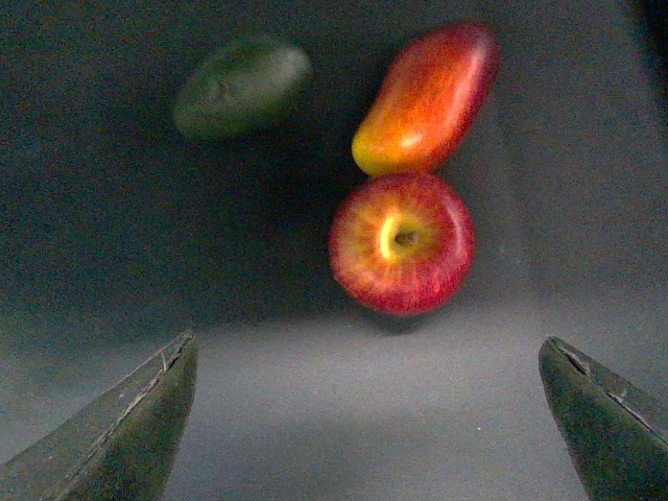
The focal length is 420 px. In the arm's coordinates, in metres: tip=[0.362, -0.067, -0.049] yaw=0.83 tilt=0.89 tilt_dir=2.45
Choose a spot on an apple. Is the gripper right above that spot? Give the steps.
Apple: pixel (402, 243)
Going straight down, the gripper lands at: (359, 389)
Offset right in the image ≈ 0.020 m
Offset up in the image ≈ 0.066 m
Image right, in the arm's axes = (cos(yaw), sin(yaw)) = (cos(0.83), sin(0.83)) = (0.675, 0.738)
Image up, in the arm's axes = (-sin(yaw), cos(yaw)) = (-0.738, 0.675)
Move = offset right * image right + offset up * image up = 0.020 * (0.675, 0.738) + 0.066 * (-0.738, 0.675) = (-0.035, 0.059) m
New position = tip + move = (0.362, -0.067) + (-0.035, 0.059) = (0.327, -0.008) m
Length of the move = sqrt((-0.035)^2 + 0.059^2) = 0.069 m
Lined up (within 0.02 m)? 0.069 >= 0.02, so no
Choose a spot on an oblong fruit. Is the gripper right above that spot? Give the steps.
Oblong fruit: pixel (428, 99)
Going straight down, the gripper lands at: (359, 389)
Offset right in the image ≈ 0.039 m
Offset up in the image ≈ 0.155 m
Image right, in the arm's axes = (cos(yaw), sin(yaw)) = (cos(0.83), sin(0.83)) = (0.675, 0.738)
Image up, in the arm's axes = (-sin(yaw), cos(yaw)) = (-0.738, 0.675)
Move = offset right * image right + offset up * image up = 0.039 * (0.675, 0.738) + 0.155 * (-0.738, 0.675) = (-0.088, 0.133) m
New position = tip + move = (0.362, -0.067) + (-0.088, 0.133) = (0.274, 0.066) m
Length of the move = sqrt((-0.088)^2 + 0.133^2) = 0.159 m
Lined up (within 0.02 m)? 0.159 >= 0.02, so no
